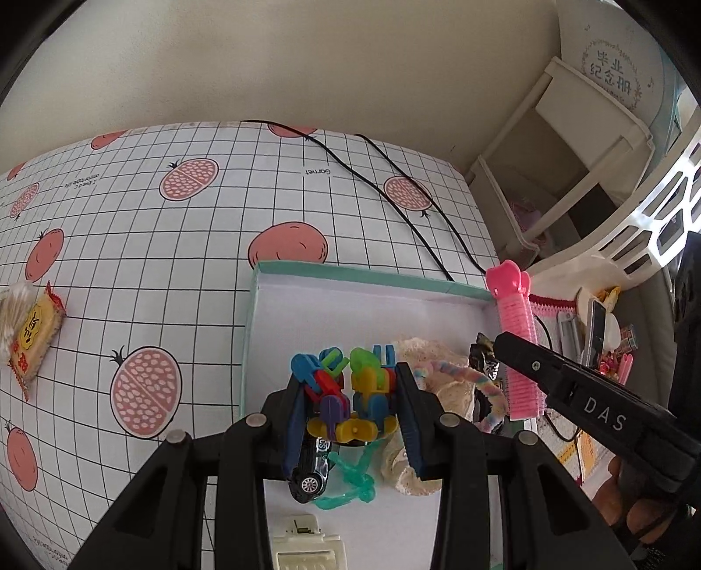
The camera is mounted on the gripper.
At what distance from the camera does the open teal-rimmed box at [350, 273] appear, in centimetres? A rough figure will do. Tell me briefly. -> The camera sees the open teal-rimmed box at [350, 273] at a depth of 20 cm.
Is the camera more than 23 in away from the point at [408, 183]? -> No.
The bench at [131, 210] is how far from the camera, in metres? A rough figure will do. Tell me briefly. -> The distance from the camera to the bench at [131, 210] is 0.19 m.
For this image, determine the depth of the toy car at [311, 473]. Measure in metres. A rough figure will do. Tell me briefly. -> From the viewpoint of this photo, the toy car at [311, 473] is 0.13 m away.
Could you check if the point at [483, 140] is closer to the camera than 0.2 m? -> No.
